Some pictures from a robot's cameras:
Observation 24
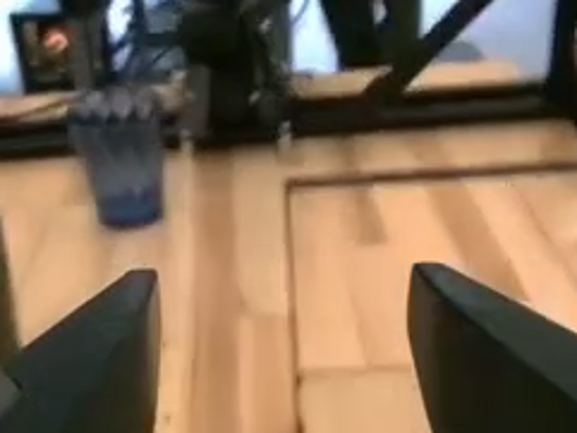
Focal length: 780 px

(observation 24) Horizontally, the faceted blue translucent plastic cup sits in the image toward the left.
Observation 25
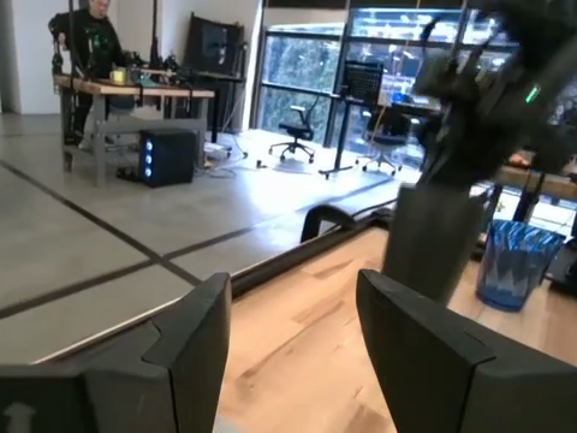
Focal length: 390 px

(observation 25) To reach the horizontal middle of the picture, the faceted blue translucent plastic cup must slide left.
